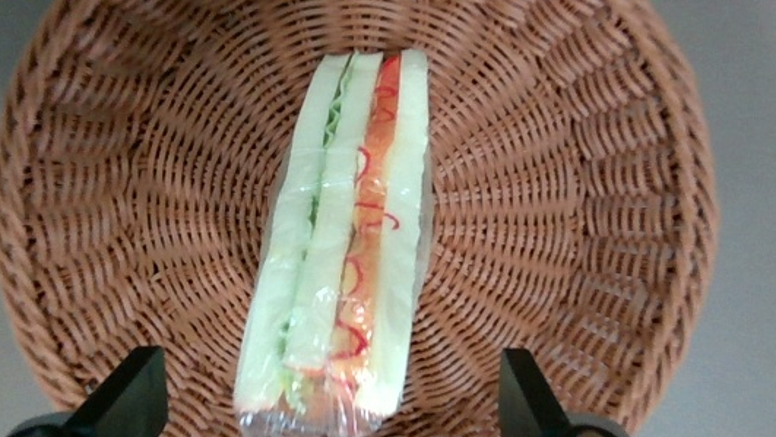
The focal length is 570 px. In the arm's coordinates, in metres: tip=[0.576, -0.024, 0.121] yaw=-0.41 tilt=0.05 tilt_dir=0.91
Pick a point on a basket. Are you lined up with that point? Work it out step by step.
Basket: at (127, 152)
Spot straight below the gripper: (337, 355)
Offset right in the image ≈ -0.102 m
Offset up in the image ≈ 0.053 m
Image right, in the arm's axes = (cos(yaw), sin(yaw)) = (cos(-0.41), sin(-0.41)) = (0.917, -0.399)
Image up, in the arm's axes = (-sin(yaw), cos(yaw)) = (0.399, 0.917)
Move = offset right × image right + offset up × image up = -0.102 × (0.917, -0.399) + 0.053 × (0.399, 0.917) = (-0.072, 0.089) m
New position = tip + move = (0.576, -0.024) + (-0.072, 0.089) = (0.504, 0.065) m
Distance to move = √((-0.072)² + 0.089²) = 0.114 m
Lined up (within 0.02 m)? 0.114 ≥ 0.02, so no
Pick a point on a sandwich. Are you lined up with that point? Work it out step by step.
Sandwich: at (347, 240)
Spot straight below the gripper: (337, 355)
Offset right in the image ≈ 0.002 m
Offset up in the image ≈ 0.029 m
Image right, in the arm's axes = (cos(yaw), sin(yaw)) = (cos(-0.41), sin(-0.41)) = (0.917, -0.399)
Image up, in the arm's axes = (-sin(yaw), cos(yaw)) = (0.399, 0.917)
Move = offset right × image right + offset up × image up = 0.002 × (0.917, -0.399) + 0.029 × (0.399, 0.917) = (0.013, 0.026) m
New position = tip + move = (0.576, -0.024) + (0.013, 0.026) = (0.589, 0.002) m
Distance to move = √(0.013² + 0.026²) = 0.029 m
Lined up (within 0.02 m)? 0.029 ≥ 0.02, so no
